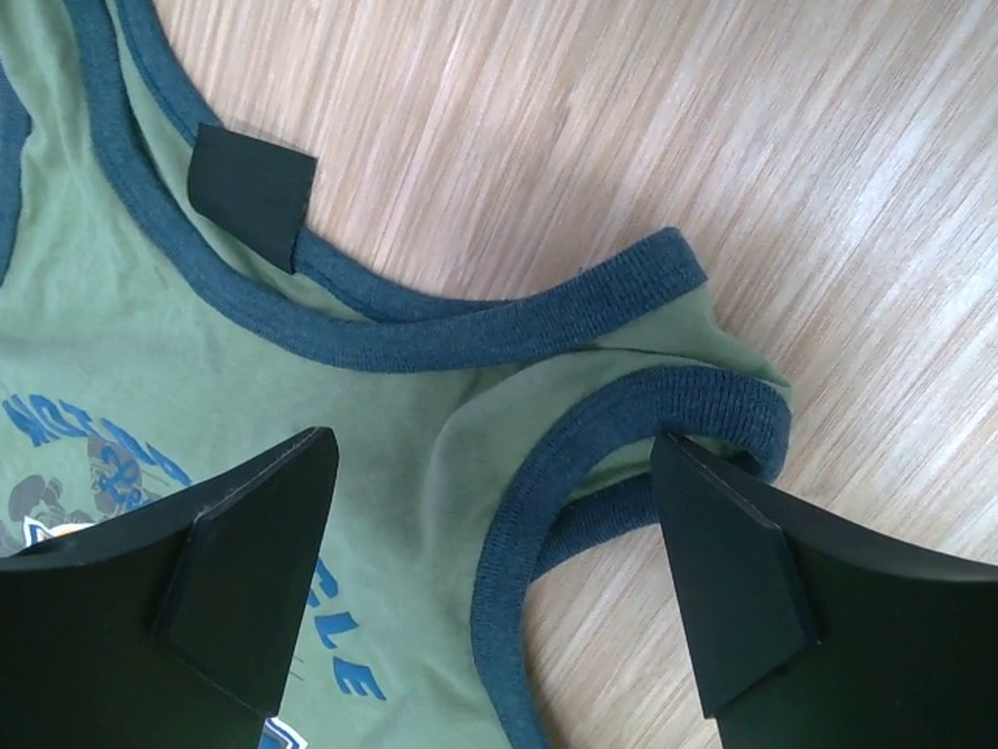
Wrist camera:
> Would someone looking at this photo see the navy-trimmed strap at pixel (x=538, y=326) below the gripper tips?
no
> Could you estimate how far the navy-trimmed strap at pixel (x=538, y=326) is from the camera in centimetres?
17 cm
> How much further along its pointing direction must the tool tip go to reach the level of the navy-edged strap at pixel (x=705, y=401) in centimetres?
1 cm
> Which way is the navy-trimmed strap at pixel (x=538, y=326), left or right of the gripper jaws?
right
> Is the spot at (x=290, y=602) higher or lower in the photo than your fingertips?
lower
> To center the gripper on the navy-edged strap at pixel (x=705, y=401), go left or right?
right
